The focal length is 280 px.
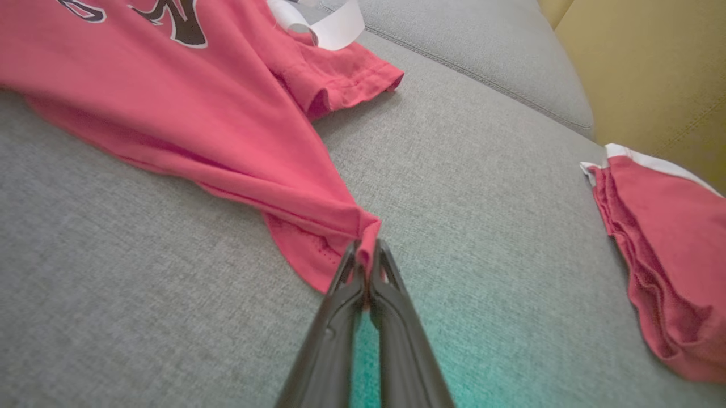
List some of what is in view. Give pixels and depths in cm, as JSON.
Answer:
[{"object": "garment", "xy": [187, 107], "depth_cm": 12.3}]

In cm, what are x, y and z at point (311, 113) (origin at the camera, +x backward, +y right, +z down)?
(-14.9, -2.8, -6.1)

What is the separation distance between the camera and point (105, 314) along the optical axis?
0.084 meters

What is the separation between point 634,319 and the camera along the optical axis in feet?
0.443

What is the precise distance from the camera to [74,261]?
90mm

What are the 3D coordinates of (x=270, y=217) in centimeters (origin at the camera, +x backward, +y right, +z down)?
(-11.2, -3.7, -0.4)

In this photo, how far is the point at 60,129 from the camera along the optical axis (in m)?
0.115

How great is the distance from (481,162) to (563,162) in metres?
0.091

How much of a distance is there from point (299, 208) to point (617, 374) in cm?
15.2

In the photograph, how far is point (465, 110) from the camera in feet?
0.713

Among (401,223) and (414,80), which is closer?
(401,223)

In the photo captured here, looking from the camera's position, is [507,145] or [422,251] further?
[507,145]

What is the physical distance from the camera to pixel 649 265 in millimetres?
142

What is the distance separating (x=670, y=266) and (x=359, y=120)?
18.2 cm

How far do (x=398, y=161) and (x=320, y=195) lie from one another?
57 millimetres

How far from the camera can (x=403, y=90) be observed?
0.205 m

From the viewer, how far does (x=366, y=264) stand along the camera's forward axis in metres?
0.087

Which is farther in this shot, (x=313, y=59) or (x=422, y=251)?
(x=313, y=59)
